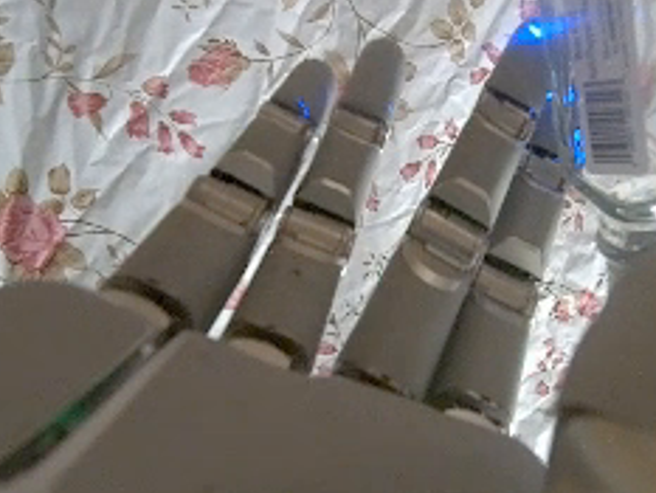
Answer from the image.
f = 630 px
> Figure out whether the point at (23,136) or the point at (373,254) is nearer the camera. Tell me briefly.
Closer: the point at (23,136)
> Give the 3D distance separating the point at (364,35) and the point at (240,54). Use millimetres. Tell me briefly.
Just about 104 millimeters.
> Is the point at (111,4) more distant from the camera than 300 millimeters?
yes
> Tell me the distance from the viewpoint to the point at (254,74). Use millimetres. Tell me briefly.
It's roughly 536 millimeters from the lens.
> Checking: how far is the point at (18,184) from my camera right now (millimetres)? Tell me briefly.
Approximately 537 millimeters.
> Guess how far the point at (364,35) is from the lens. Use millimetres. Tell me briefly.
The point at (364,35) sits about 541 millimeters away.
